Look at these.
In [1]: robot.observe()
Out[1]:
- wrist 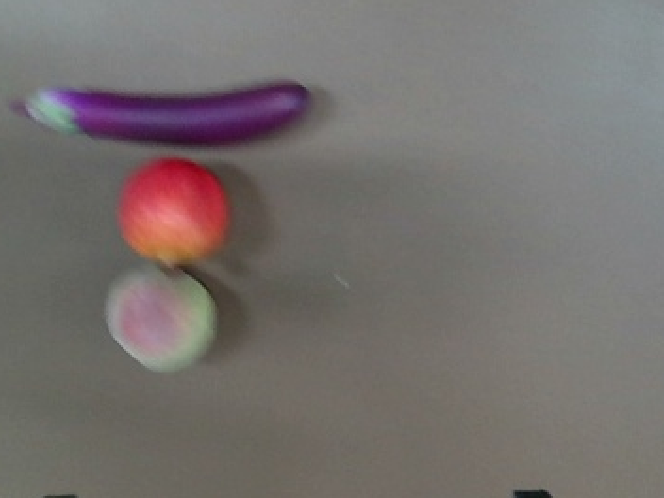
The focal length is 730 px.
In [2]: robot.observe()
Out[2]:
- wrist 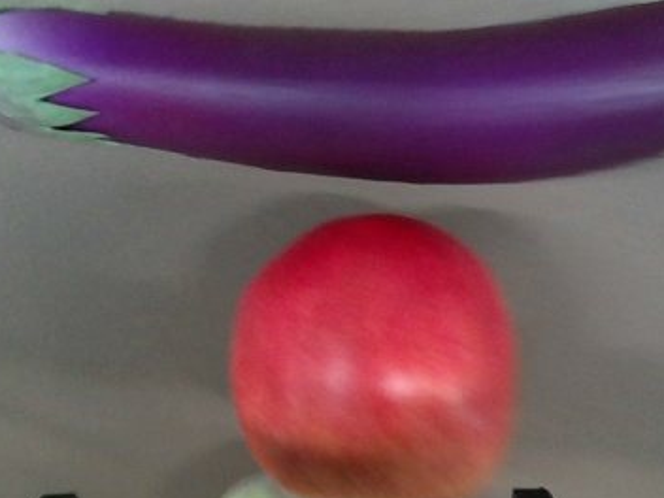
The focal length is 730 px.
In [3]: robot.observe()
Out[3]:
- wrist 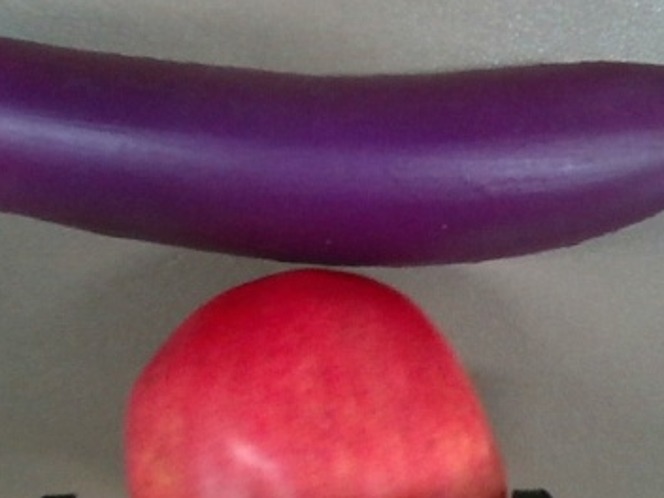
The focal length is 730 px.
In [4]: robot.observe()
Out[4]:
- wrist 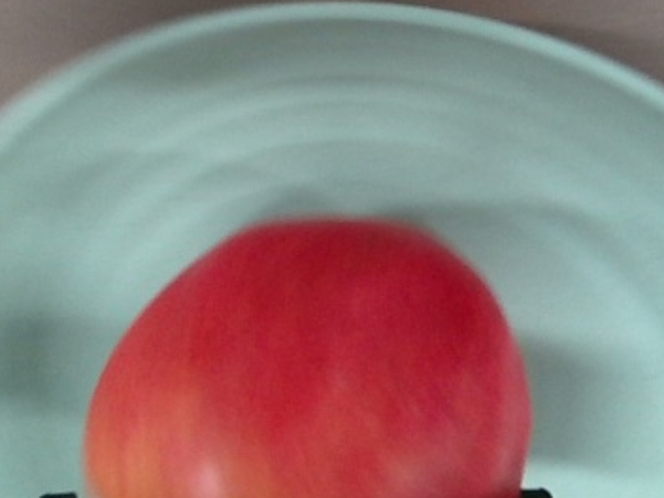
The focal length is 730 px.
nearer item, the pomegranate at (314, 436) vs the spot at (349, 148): the pomegranate at (314, 436)
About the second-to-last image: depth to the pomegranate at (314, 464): 12.5 cm
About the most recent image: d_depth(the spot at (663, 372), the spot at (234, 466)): 3.9 cm
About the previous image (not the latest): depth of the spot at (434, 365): 14.3 cm
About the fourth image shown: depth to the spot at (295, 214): 16.6 cm
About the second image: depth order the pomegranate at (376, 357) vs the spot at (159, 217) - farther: the spot at (159, 217)
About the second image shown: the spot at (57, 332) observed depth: 25.9 cm
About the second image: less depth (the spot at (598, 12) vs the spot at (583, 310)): the spot at (598, 12)
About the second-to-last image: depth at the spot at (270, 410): 12.8 cm
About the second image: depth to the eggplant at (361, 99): 19.1 cm
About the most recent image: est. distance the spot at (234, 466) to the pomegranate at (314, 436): 1.4 cm
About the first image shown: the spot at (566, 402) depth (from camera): 54.3 cm
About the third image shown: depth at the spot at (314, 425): 12.7 cm
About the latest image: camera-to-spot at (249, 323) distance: 13.0 cm
